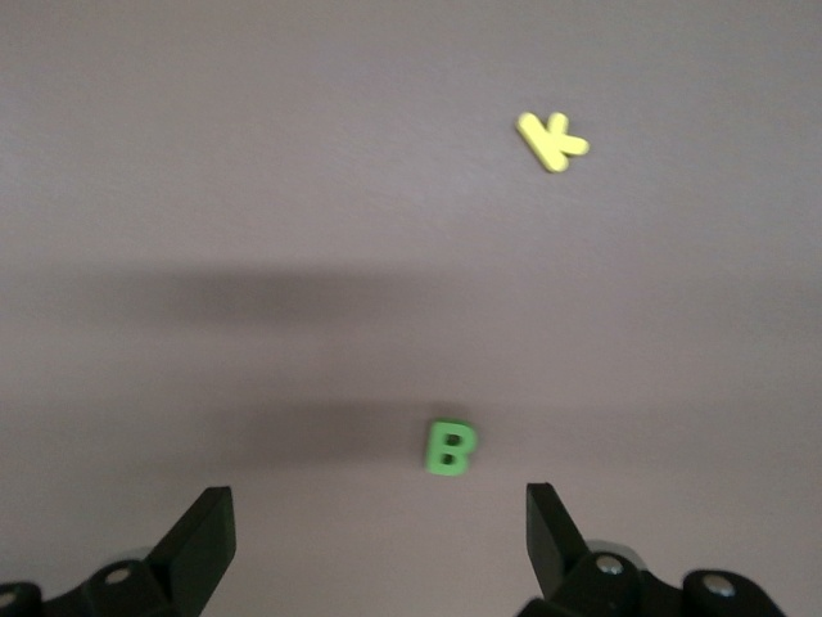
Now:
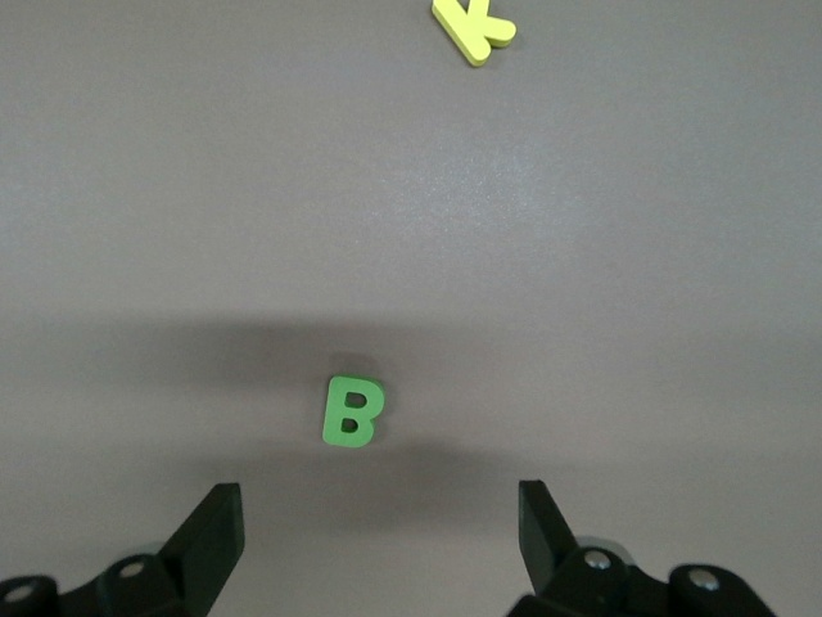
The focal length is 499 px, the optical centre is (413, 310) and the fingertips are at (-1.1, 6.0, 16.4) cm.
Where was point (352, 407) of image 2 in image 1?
[450, 445]
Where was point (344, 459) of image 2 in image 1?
[442, 485]
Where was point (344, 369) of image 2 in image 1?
[442, 415]
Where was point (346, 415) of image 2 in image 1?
[444, 451]
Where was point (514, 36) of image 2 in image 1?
[587, 151]
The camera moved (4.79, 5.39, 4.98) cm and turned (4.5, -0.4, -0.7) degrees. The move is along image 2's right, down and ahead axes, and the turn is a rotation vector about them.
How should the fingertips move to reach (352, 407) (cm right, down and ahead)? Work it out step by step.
In image 1: (450, 445)
Lens distortion: small
Without the rotation = (450, 445) rotated by (-4.5, 0.4, 0.7) degrees = (453, 489)
Shift in x = 453 - 352 = 101 px
Pixels from centre = 453 - 413 = 40 px
Depth = (focal length × move right - pixels from centre × move ahead) / shift = (499 × 4.79 - 40 × 4.98) / 101 = (2390.21 - 199.2) / 101 = 2191.01 / 101 = 21.7 cm
Right of the camera = (x - centre x) × depth / focal length = (352 - 413) × 21.7 / 499 = -2.7 cm
Down from the camera = (y - centre y) × depth / focal length = (407 - 310) × 21.7 / 499 = 4.2 cm
Offset = (right, down, depth) - fingertips = (-2.7, 4.2, 21.7) - (-1.1, 6.0, 16.4) = (-1.6, -1.8, 5.3) cm
Between the fingers? no
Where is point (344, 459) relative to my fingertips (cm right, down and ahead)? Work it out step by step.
In image 1: (442, 485)
Lens distortion: small
Without the rotation = (442, 485) rotated by (-4.5, 0.4, 0.7) degrees = (444, 531)
Shift in x = 444 - 344 = 100 px
Pixels from centre = 444 - 413 = 31 px
Depth = (focal length × move right - pixels from centre × move ahead) / shift = (499 × 4.79 - 31 × 4.98) / 100 = (2390.21 - 154.38) / 100 = 2235.83 / 100 = 22.4 cm
Right of the camera = (x - centre x) × depth / focal length = (344 - 413) × 22.4 / 499 = -3.1 cm
Down from the camera = (y - centre y) × depth / focal length = (459 - 310) × 22.4 / 499 = 6.7 cm
Offset = (right, down, depth) - fingertips = (-3.1, 6.7, 22.4) - (-1.1, 6.0, 16.4) = (-2.0, 0.7, 6.0) cm
Between the fingers? no
